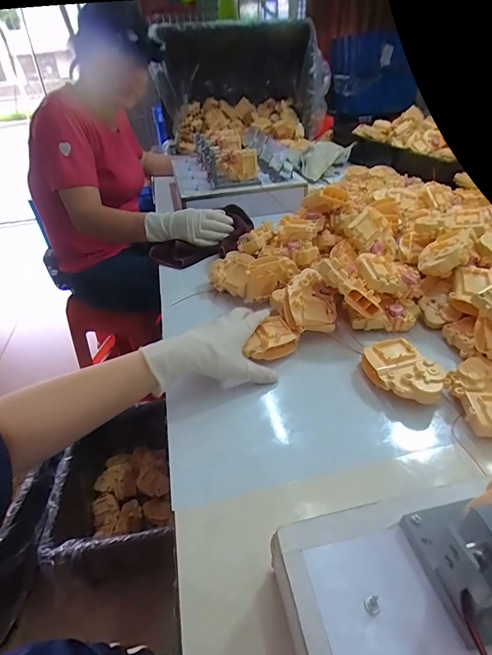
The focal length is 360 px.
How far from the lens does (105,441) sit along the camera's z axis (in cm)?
108.3

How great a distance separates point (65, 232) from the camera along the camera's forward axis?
987 mm

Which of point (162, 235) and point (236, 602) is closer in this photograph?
point (236, 602)

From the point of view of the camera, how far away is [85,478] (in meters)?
1.07

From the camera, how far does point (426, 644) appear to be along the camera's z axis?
19.7 centimetres

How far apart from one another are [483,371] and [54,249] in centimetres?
107.8

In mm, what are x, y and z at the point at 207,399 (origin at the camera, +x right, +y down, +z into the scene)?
(-47, 87, 439)

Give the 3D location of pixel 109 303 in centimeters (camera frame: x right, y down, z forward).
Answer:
(-42.3, -7.4, 112.2)

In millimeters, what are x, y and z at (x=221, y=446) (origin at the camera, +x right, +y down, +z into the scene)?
(-28, 136, 412)

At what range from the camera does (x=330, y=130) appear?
1.43m

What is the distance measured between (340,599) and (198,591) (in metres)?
0.12

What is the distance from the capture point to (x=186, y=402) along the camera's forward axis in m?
0.44

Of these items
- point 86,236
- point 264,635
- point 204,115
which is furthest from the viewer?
point 204,115

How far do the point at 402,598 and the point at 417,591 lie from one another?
11 mm

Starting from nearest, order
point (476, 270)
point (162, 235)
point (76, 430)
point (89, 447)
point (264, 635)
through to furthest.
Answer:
1. point (264, 635)
2. point (76, 430)
3. point (476, 270)
4. point (162, 235)
5. point (89, 447)

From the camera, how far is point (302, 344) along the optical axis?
51.1cm

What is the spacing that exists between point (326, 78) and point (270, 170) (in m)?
0.73

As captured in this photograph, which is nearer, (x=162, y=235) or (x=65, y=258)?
(x=162, y=235)

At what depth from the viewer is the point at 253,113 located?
1.48m

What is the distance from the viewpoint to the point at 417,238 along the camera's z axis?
0.62m

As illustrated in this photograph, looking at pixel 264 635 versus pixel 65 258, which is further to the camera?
pixel 65 258

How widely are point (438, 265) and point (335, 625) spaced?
1.444 feet

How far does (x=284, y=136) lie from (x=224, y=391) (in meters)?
1.24
